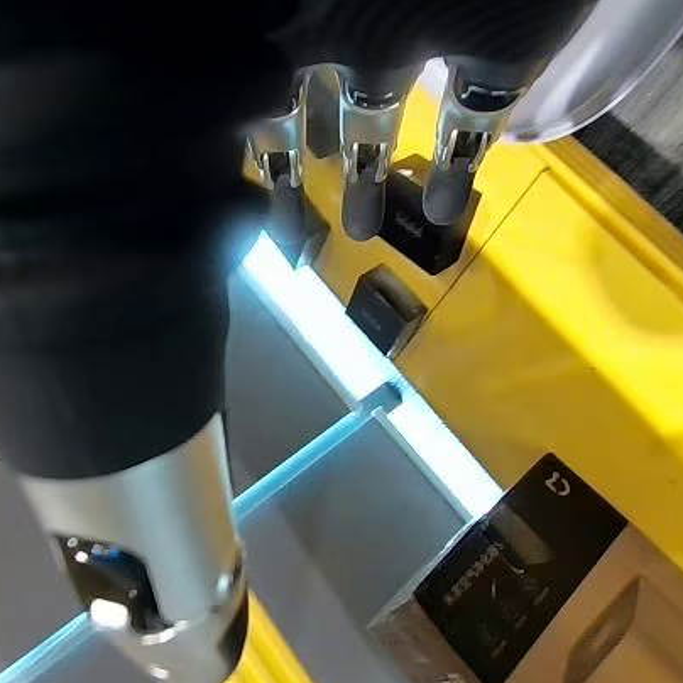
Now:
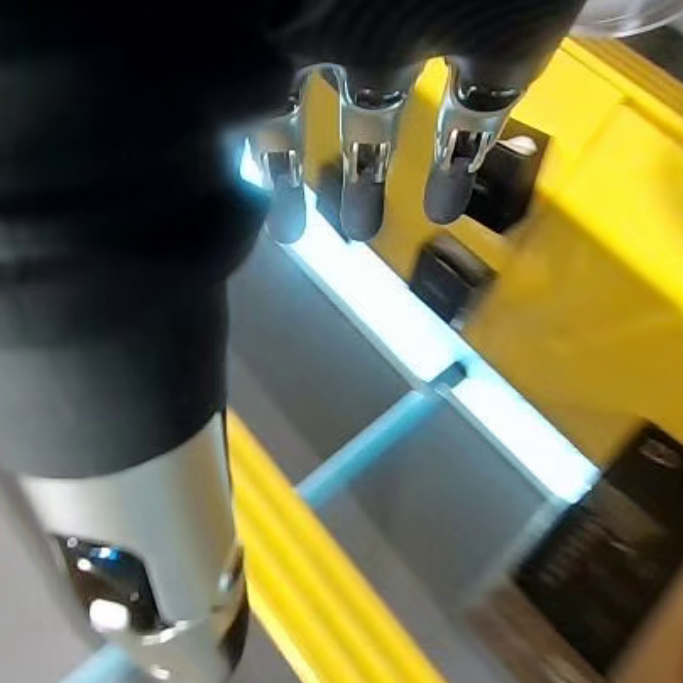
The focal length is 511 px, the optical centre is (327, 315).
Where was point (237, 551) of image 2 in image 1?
on the gripper
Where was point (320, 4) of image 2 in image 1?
on the gripper
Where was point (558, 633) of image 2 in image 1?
[455, 652]
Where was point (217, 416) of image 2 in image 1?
on the gripper
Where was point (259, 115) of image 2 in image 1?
on the gripper
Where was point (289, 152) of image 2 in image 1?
on the gripper
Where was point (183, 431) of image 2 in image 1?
on the gripper
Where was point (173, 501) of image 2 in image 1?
on the gripper
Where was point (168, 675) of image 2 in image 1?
on the gripper
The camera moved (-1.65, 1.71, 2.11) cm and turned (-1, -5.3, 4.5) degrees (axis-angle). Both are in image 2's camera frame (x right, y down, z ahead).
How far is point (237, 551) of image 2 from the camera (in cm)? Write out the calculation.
Match in image 1: it moves with the camera, so can't triangulate
Depth by eye ≈ 10.2 cm
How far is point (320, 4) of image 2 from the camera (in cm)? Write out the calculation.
Match in image 1: it moves with the camera, so can't triangulate
Depth by eye ≈ 6.0 cm
